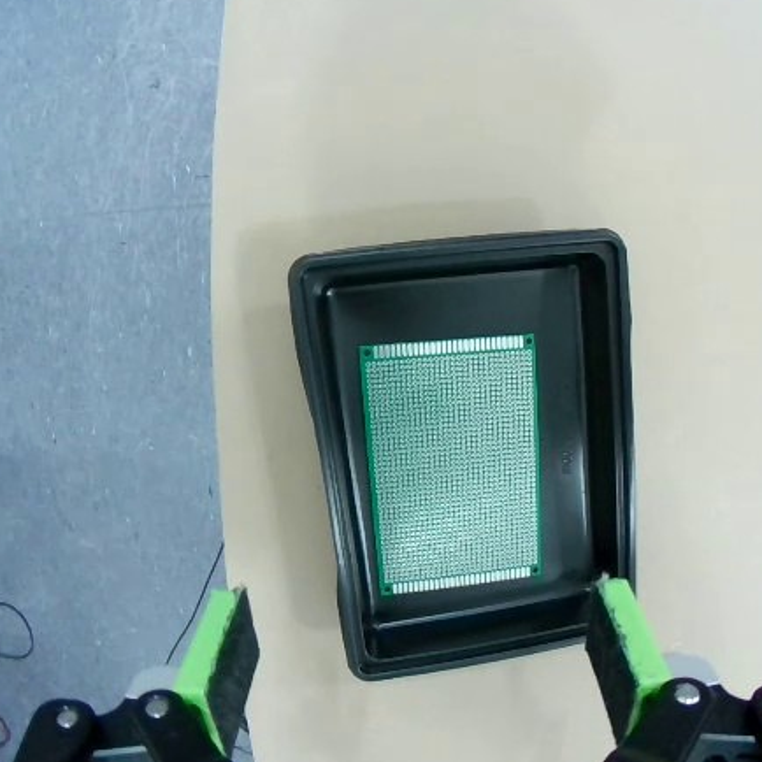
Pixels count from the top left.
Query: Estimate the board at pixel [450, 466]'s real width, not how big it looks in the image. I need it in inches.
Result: 3.1
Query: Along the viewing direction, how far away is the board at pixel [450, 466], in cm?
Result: 28.7
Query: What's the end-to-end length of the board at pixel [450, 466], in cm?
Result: 11.8
